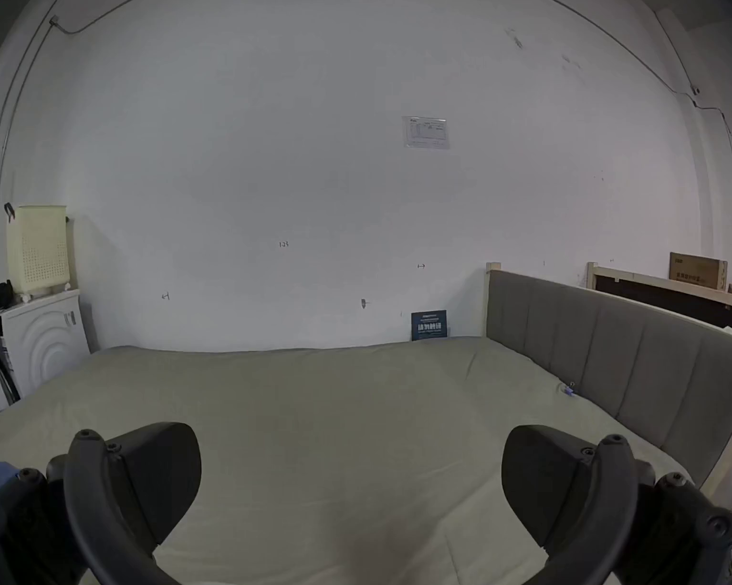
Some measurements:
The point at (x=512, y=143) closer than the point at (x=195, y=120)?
no
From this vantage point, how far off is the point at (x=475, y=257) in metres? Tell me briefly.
Looks like 1.226 m.
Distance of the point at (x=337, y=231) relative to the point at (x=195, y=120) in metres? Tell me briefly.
approx 0.919 m
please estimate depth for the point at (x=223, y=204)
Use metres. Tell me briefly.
Its depth is about 1.062 m.
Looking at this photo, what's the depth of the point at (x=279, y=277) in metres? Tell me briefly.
Its depth is about 1.144 m.
